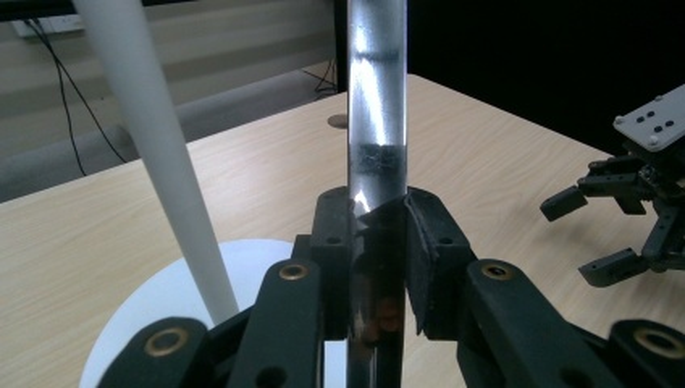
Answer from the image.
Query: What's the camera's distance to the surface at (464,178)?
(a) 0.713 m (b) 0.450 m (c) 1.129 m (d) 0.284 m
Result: b
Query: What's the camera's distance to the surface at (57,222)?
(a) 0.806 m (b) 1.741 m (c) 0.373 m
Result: c
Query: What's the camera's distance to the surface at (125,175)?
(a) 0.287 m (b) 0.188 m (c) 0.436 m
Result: c
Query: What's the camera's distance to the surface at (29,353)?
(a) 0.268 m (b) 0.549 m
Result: a
